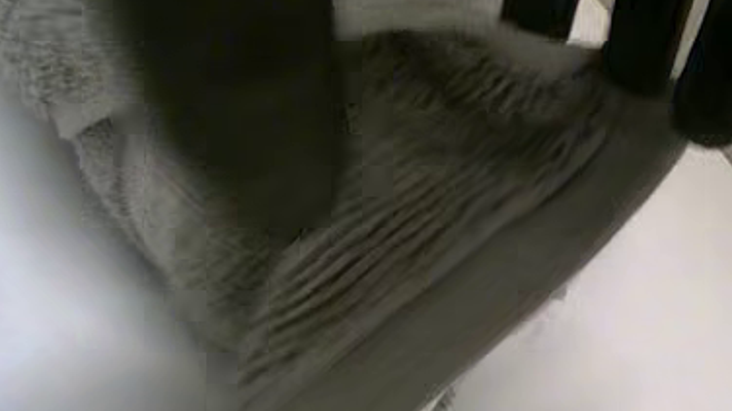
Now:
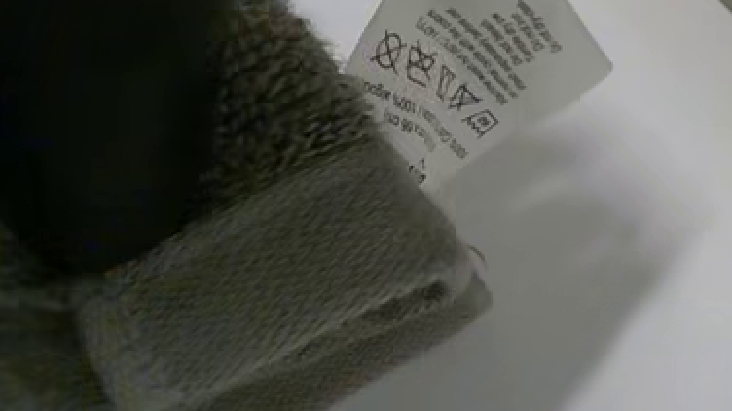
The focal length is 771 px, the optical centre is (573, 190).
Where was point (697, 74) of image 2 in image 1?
out of view
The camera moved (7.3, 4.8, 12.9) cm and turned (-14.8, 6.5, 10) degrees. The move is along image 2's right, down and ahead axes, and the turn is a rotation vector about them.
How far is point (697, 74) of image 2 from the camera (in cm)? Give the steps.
Match in image 1: out of view, so can't triangulate
Estimated depth ≈ 40.9 cm
